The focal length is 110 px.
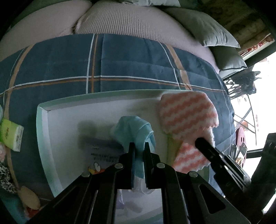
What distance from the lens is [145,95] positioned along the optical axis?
0.176 m

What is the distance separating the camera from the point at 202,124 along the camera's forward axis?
132 mm

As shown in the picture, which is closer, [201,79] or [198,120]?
[198,120]

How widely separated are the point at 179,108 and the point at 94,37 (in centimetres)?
25.1

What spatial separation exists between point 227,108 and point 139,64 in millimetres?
344

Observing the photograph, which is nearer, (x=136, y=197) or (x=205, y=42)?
(x=136, y=197)

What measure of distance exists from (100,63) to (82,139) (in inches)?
5.49

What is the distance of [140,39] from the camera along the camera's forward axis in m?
0.233

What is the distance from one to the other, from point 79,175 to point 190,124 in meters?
0.183

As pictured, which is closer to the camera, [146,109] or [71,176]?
[71,176]

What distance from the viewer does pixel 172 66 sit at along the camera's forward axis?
0.791 feet

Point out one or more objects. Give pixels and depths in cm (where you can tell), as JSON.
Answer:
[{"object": "light blue cloth", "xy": [133, 129], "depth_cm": 12.2}, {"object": "printed packet", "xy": [101, 158], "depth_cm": 14.2}, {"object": "pink sofa", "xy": [134, 20]}, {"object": "green tissue pack", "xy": [12, 136]}, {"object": "white tray", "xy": [57, 124], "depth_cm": 12.7}, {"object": "blue plaid blanket", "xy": [129, 65], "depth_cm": 19.4}]

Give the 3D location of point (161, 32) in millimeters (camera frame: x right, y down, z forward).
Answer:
(88, -312, 285)

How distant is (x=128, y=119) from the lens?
13.2cm

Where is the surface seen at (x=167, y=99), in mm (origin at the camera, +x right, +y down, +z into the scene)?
(49, -32, 168)

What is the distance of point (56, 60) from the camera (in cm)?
14.2

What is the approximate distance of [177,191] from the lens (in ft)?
0.161

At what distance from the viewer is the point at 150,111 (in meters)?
0.185
